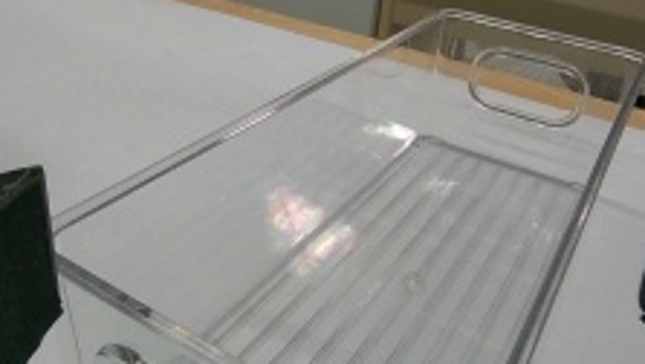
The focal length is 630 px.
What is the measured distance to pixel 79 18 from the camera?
476 millimetres

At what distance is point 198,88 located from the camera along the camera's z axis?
0.38 meters

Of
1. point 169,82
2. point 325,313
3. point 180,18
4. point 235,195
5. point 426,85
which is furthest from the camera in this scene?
point 180,18

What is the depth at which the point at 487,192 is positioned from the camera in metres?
0.31

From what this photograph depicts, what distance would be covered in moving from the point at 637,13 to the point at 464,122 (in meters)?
1.15

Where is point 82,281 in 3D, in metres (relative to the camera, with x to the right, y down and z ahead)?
(-0.047, 0.020, 0.123)

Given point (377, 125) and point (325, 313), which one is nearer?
point (325, 313)

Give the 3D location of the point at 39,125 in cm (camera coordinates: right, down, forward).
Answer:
(-14.9, -3.0, 32.1)

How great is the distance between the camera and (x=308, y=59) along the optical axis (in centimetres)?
44.4

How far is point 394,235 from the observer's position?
0.27 metres

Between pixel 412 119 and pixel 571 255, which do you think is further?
pixel 412 119

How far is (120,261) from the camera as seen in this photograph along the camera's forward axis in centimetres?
15.9

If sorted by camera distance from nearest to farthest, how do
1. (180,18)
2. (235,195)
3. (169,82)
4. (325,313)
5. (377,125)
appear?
(235,195) → (325,313) → (377,125) → (169,82) → (180,18)

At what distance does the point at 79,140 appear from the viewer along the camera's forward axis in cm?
31.2

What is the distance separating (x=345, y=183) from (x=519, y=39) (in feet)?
0.35

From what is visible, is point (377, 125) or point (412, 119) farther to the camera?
point (412, 119)

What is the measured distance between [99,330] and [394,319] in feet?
0.40

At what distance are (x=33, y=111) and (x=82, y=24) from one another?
0.15m

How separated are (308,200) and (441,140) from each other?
0.12 m

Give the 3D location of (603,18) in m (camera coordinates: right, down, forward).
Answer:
(0.585, -0.343, 1.326)

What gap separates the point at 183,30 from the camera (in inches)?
18.59

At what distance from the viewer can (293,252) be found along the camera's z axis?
0.25m

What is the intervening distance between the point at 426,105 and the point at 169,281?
194 millimetres
